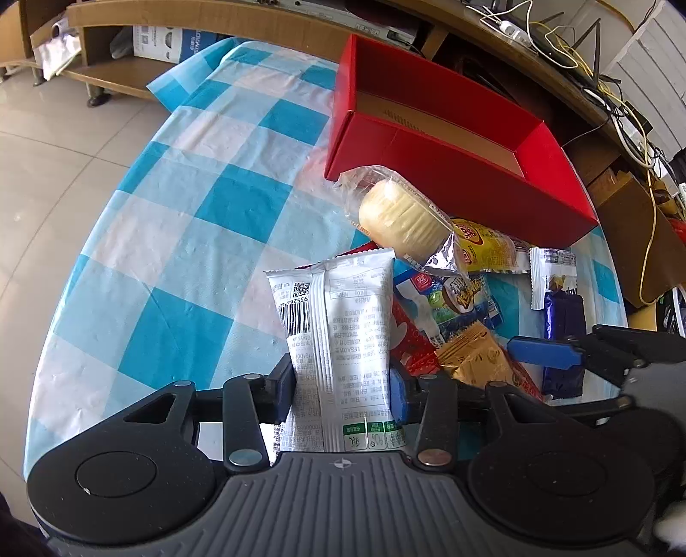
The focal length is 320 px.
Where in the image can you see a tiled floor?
[43,171]

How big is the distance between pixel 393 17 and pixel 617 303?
1.693 ft

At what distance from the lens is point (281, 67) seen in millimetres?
304

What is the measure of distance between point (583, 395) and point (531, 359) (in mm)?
148

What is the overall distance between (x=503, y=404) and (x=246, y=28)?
1.634 ft

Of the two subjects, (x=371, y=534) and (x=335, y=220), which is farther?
(x=335, y=220)

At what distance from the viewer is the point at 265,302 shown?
0.190m

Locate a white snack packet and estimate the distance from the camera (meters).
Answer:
[343,338], 0.138 meters

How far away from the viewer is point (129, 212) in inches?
7.15

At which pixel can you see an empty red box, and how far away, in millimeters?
[454,158], 212 millimeters

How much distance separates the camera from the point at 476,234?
248mm

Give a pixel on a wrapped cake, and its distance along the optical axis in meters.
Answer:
(398, 216), 0.178 meters

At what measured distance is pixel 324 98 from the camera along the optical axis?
29.6cm

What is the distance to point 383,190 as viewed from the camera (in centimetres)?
17.8

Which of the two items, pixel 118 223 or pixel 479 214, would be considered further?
pixel 479 214

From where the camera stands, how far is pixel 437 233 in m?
0.176

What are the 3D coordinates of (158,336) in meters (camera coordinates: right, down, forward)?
(-0.105, 0.027, 0.160)

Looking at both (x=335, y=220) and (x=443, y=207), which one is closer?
(x=335, y=220)

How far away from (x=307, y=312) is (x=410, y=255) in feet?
0.243

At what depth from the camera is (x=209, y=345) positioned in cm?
16.9

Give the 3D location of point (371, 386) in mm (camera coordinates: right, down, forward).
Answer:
(12, 41, 129)
